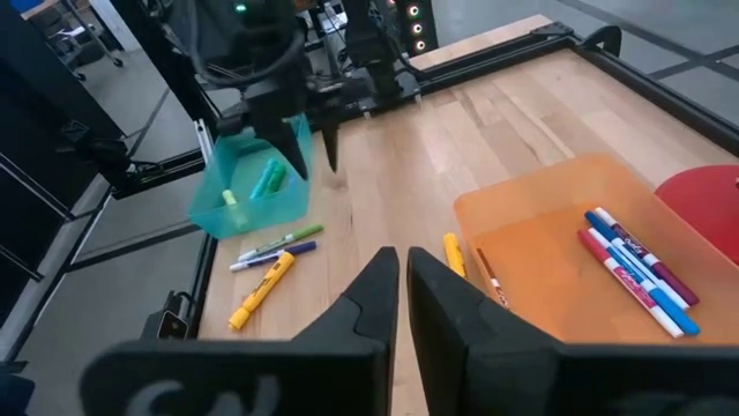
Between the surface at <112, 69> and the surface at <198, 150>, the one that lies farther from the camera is the surface at <112, 69>.
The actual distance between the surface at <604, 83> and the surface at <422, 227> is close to 40.5 cm.
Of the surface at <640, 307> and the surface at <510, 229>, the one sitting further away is the surface at <510, 229>.
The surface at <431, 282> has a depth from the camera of 8.2 cm.
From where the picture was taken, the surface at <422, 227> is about 52.0 cm away.
